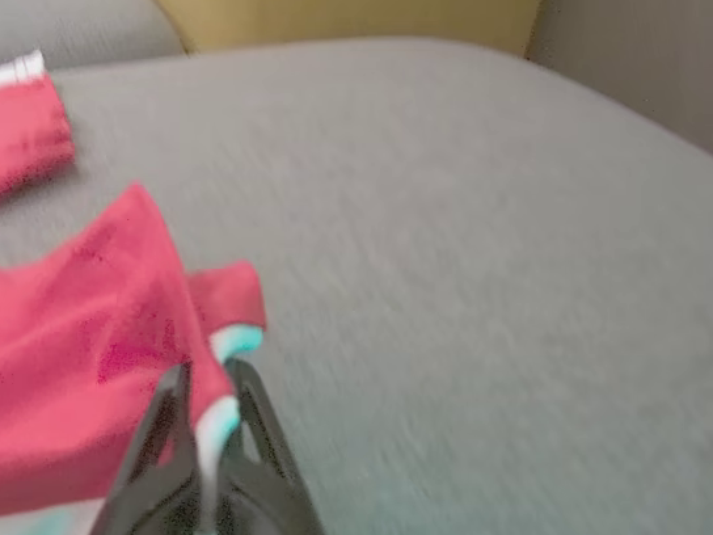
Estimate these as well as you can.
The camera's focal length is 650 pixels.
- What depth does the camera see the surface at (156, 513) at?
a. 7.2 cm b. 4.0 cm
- a.
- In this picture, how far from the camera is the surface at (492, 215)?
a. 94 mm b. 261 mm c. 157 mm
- b.
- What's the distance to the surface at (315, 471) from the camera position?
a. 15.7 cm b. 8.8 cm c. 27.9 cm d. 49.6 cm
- a.
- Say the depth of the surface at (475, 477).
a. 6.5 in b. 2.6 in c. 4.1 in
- a.
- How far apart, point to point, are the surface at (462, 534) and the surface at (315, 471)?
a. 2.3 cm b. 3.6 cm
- b.
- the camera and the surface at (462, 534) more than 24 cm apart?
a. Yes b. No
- b.
